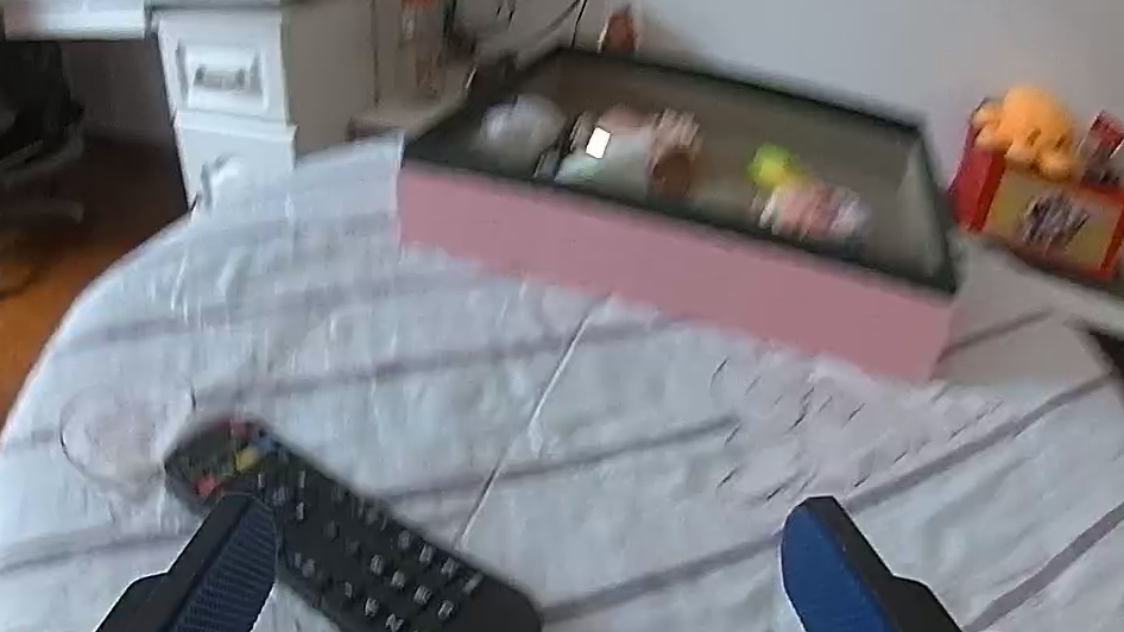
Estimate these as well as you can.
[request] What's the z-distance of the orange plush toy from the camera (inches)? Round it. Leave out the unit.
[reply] 39
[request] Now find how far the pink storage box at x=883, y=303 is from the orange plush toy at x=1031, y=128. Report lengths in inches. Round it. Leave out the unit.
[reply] 40
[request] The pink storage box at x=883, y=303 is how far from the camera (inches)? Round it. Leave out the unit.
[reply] 12
